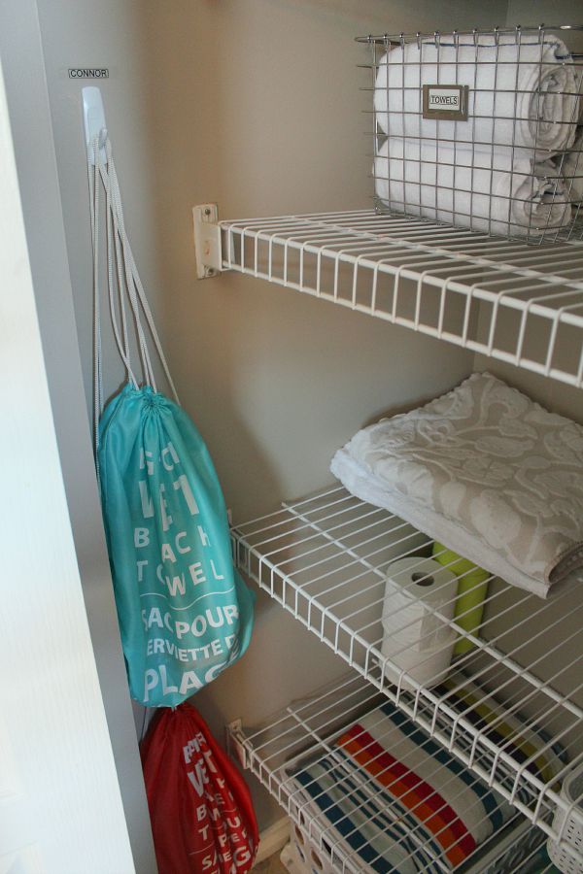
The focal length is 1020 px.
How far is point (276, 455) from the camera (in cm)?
156.9
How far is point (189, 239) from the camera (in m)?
1.347
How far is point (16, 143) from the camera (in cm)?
96.5
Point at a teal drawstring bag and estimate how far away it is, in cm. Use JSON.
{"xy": [159, 504], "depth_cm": 133.6}
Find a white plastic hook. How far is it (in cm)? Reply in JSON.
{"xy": [93, 119], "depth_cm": 121.1}
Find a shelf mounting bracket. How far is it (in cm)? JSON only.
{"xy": [207, 240], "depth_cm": 134.1}
